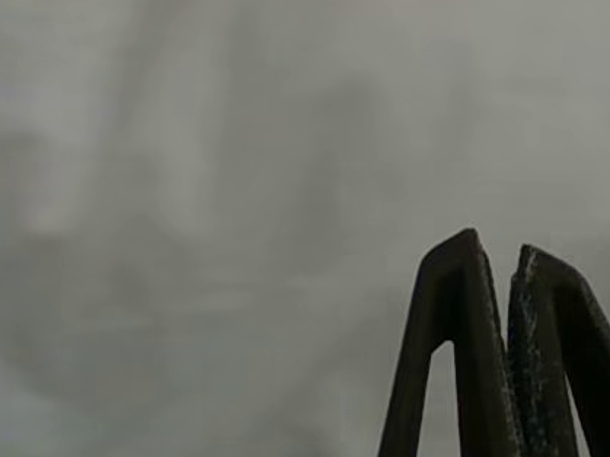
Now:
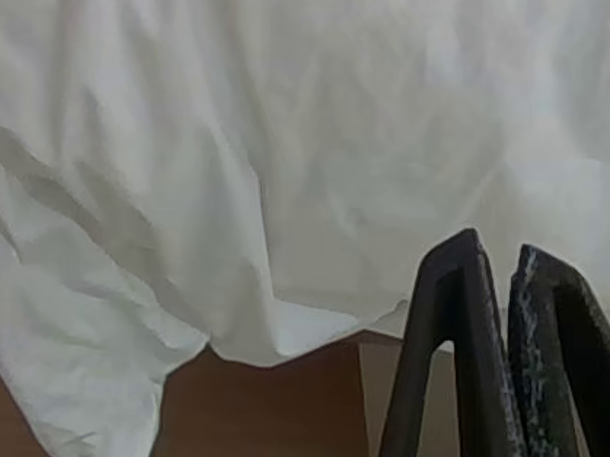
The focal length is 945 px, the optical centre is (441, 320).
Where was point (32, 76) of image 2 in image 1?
out of view
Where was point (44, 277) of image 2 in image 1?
out of view
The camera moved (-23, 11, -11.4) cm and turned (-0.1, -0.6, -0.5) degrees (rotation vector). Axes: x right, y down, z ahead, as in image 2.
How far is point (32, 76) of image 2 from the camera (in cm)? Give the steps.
In image 1: out of view, so can't triangulate
Depth ~ 47.6 cm
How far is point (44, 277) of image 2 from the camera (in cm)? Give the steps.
In image 1: out of view, so can't triangulate
Depth ~ 53.1 cm
